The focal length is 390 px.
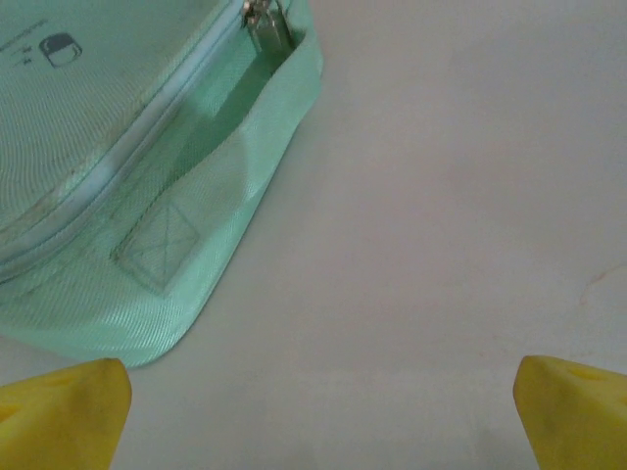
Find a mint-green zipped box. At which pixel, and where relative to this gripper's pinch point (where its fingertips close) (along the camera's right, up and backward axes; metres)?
(98, 147), offset (-0.073, 0.064, -0.034)

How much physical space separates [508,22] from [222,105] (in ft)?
0.67

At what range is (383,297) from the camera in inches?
6.73

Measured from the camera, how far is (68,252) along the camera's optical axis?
0.411 feet

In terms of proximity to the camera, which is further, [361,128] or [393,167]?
[361,128]

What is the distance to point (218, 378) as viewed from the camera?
0.17 meters

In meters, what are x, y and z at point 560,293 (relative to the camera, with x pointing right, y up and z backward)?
(0.098, -0.023, -0.152)

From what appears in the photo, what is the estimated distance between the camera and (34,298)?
12.7 centimetres

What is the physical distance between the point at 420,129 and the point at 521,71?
7.0cm

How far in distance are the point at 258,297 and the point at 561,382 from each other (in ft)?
0.44

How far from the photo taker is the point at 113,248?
139 millimetres

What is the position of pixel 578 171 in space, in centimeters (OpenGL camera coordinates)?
(12.3, 2.9, -17.8)

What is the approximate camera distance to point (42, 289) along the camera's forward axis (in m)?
0.13

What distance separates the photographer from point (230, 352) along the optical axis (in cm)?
17.5

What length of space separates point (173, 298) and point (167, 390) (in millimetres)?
41

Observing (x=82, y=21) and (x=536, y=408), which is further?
(x=82, y=21)

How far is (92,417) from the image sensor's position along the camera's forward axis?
0.267 feet

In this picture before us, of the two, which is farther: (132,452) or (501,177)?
(501,177)
